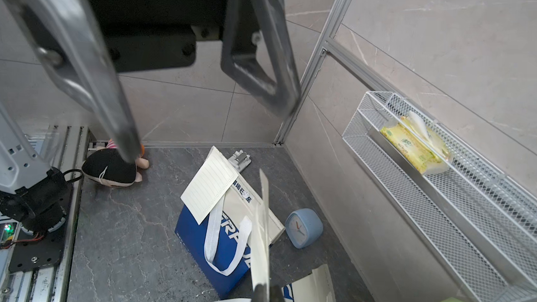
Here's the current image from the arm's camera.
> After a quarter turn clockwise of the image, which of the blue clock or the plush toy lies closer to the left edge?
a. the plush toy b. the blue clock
b
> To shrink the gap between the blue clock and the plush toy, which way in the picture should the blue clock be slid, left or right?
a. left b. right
a
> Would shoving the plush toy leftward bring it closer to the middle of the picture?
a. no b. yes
a
